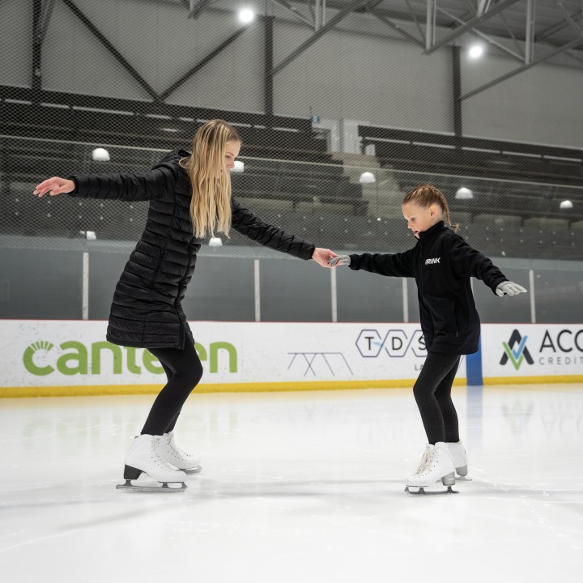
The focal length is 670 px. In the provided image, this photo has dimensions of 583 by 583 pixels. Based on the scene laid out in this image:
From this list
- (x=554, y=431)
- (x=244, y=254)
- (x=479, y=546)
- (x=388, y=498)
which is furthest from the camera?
(x=244, y=254)

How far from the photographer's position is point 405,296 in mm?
9398

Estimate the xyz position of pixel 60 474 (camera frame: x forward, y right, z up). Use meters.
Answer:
(2.45, -0.85, -0.67)

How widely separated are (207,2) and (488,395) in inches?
288

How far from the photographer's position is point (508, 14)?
40.2ft

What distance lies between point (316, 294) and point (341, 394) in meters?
1.97

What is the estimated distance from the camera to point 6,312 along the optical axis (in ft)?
25.4

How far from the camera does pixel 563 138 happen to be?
12977mm

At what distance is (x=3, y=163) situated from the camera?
829 cm

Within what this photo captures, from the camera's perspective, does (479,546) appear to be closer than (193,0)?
Yes

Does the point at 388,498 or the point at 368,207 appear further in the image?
the point at 368,207

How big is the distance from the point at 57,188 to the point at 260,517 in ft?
3.51

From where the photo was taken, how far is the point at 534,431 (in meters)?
3.72

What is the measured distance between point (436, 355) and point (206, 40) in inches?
388

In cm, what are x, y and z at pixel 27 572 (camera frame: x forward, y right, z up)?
(132, -52, -56)

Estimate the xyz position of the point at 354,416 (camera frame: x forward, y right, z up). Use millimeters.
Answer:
(4777, 449, -895)

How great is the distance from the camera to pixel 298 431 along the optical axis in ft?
12.6

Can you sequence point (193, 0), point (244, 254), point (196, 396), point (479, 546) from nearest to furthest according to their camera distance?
point (479, 546) < point (196, 396) < point (244, 254) < point (193, 0)

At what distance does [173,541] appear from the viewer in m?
1.54

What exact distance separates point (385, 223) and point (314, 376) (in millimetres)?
2597

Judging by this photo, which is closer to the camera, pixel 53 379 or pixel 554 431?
pixel 554 431

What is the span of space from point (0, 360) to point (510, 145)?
9.76 m

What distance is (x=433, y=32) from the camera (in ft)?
35.9
